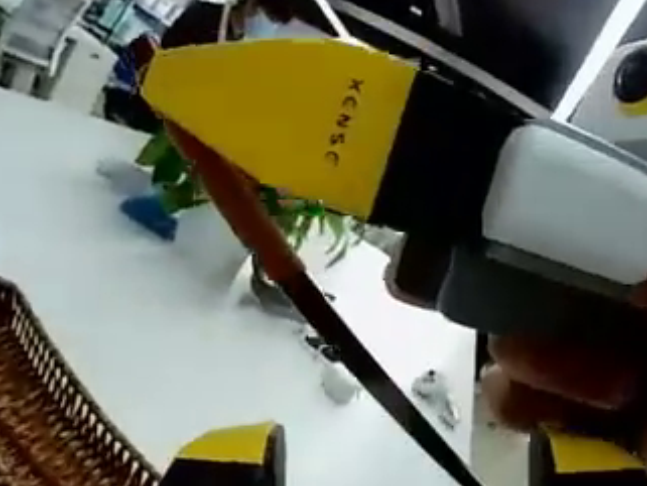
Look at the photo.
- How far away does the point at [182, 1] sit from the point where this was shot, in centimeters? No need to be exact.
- Approx. 432 cm.
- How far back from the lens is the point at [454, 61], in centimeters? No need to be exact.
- Approx. 446 cm.
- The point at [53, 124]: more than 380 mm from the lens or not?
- Yes.
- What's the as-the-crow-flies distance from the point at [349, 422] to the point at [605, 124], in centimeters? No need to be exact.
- Approx. 50 cm.
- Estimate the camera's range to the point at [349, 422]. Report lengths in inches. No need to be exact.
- Approx. 21 in.
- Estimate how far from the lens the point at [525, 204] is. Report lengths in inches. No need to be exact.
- Approx. 2 in.
